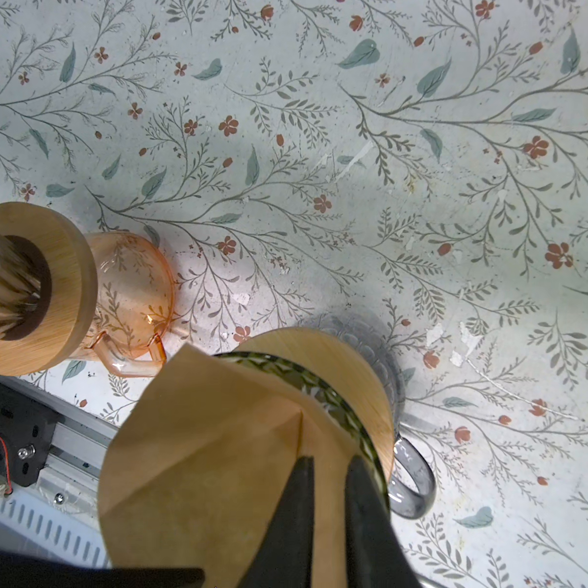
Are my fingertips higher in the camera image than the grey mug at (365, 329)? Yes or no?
no
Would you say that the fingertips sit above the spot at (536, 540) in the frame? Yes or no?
yes
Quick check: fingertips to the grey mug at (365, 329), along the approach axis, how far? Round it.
16 centimeters
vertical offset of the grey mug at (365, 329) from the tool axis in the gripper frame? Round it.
down: 6 centimeters
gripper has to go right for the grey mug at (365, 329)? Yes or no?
yes
